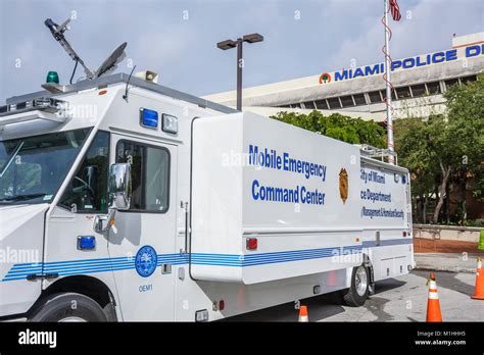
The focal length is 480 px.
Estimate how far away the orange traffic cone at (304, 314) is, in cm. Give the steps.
Edges: (303, 305), (303, 322)
True size ≈ 17.4 cm
Size in the image = 322 - 305 = 17 px
Depth = focal length × true size / size in the image = 480 × 17.4 / 17 = 491.3 cm
